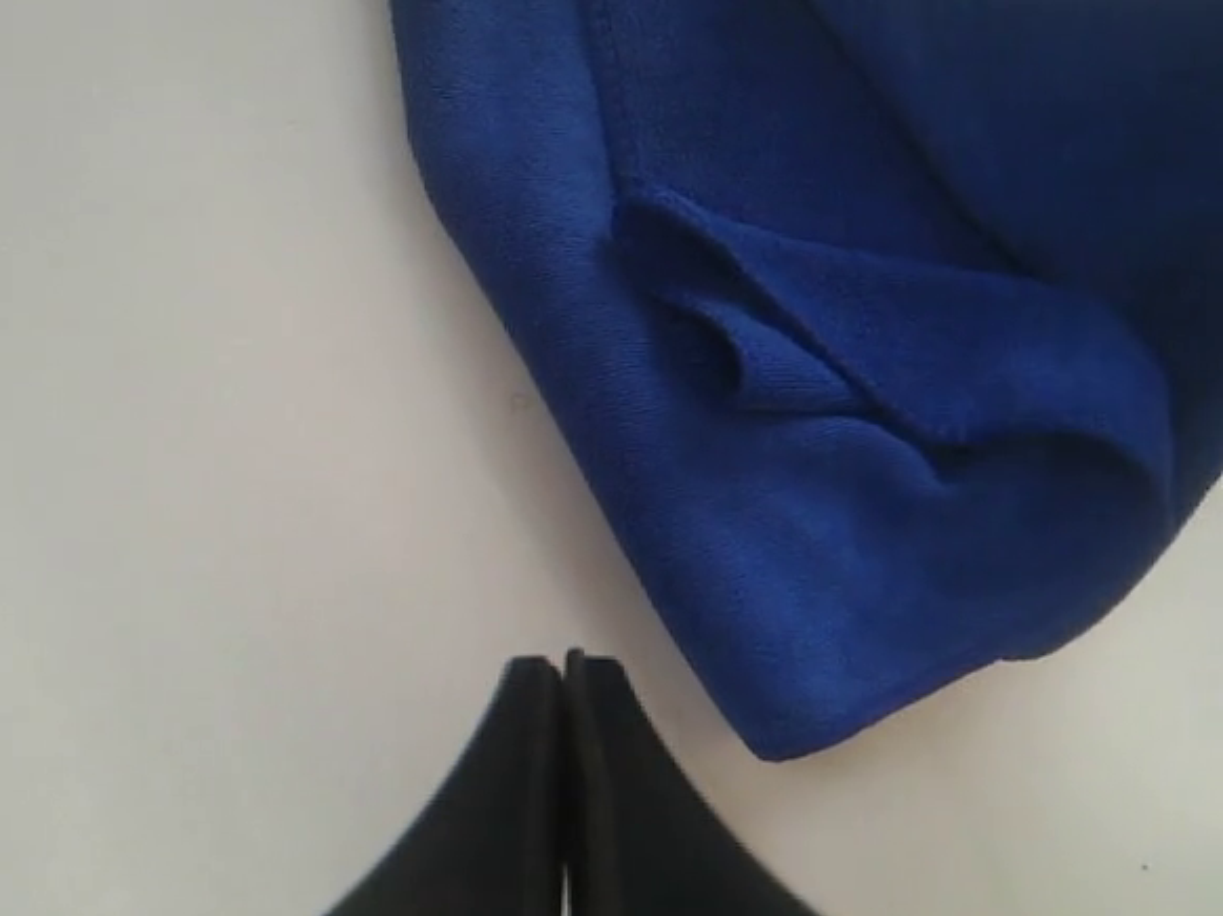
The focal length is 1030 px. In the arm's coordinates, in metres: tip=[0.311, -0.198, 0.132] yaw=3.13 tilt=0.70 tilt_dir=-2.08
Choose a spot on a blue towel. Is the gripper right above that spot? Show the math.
Blue towel: pixel (852, 278)
Going straight down, the gripper lands at: (351, 723)
Offset right in the picture ≈ 0.129 m
Offset up in the picture ≈ 0.118 m
Picture right, in the arm's axes = (cos(yaw), sin(yaw)) = (cos(3.13), sin(3.13)) = (-1.000, 0.012)
Picture up, in the arm's axes = (-sin(yaw), cos(yaw)) = (-0.012, -1.000)
Move = offset right * picture right + offset up * picture up = 0.129 * (-1.000, 0.012) + 0.118 * (-0.012, -1.000) = (-0.130, -0.116) m
Target = tip + move = (0.311, -0.198) + (-0.130, -0.116) = (0.181, -0.314) m
Distance to move = sqrt((-0.130)^2 + (-0.116)^2) = 0.174 m
Lined up (within 0.02 m)? 0.174 >= 0.02, so no
